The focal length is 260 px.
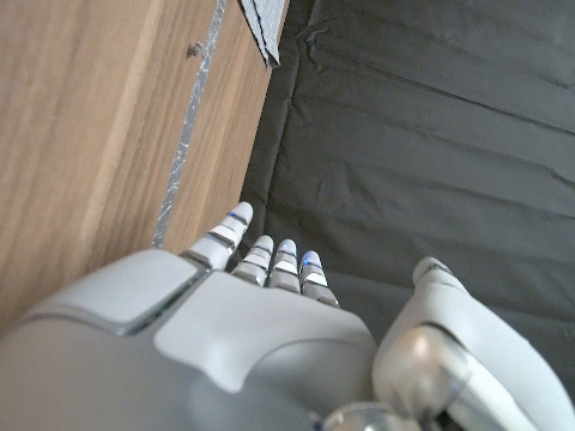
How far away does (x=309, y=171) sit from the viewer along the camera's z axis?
0.510 meters

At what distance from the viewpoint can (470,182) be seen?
0.502 metres

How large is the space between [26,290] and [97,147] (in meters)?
0.070

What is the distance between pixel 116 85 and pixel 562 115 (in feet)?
2.519

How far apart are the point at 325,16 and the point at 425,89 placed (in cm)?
24.6

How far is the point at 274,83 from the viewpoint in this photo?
1.743 ft

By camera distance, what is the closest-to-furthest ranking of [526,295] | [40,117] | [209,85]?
[40,117] < [209,85] < [526,295]

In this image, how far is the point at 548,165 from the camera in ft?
1.645

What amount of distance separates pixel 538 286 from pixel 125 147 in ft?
2.292

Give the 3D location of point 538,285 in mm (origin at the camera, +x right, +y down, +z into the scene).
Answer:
(504, 130, 484)

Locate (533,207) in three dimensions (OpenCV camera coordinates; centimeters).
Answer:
(50.2, -1.5, 49.5)

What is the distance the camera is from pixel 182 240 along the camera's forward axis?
29.9 centimetres

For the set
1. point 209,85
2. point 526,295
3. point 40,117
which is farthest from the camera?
point 526,295

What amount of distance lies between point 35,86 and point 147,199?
0.342 ft

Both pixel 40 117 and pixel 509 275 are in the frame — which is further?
pixel 509 275

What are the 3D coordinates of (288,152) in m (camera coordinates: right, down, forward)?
(0.004, -0.111, 0.515)

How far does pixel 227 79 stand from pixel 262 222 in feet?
0.815

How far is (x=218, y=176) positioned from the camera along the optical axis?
0.368 meters

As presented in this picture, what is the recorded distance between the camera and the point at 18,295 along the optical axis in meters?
0.128

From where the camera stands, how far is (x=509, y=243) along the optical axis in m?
0.491

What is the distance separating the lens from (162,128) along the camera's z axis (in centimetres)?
20.8

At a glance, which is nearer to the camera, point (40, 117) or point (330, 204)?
point (40, 117)

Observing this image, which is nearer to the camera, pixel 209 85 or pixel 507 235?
pixel 209 85
